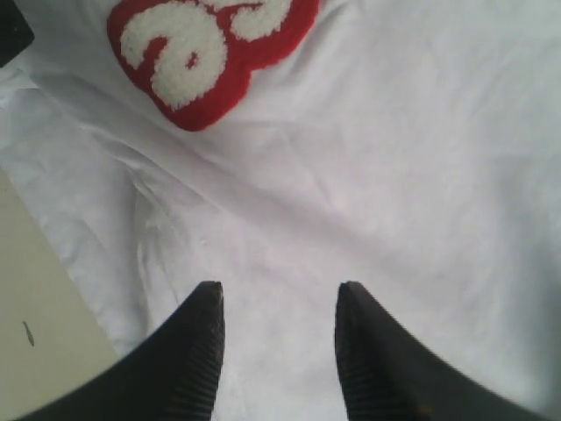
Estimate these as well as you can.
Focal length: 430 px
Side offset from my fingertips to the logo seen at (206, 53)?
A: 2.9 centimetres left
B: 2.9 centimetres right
A
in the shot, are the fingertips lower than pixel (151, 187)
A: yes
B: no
A
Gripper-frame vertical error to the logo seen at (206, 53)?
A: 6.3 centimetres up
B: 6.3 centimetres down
A
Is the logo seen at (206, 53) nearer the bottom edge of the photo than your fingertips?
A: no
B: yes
A
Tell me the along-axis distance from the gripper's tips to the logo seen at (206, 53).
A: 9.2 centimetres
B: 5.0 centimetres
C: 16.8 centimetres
A
